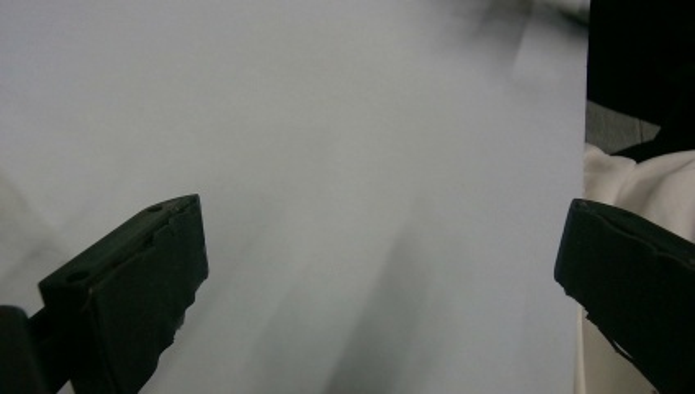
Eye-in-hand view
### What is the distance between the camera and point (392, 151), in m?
About 0.20m.

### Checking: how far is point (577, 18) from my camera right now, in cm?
About 36cm.

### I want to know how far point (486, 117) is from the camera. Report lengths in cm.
About 24cm.

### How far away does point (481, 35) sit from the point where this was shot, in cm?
About 30cm.

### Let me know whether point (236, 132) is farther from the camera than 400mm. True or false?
False.

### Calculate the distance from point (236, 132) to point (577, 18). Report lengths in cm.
About 38cm.

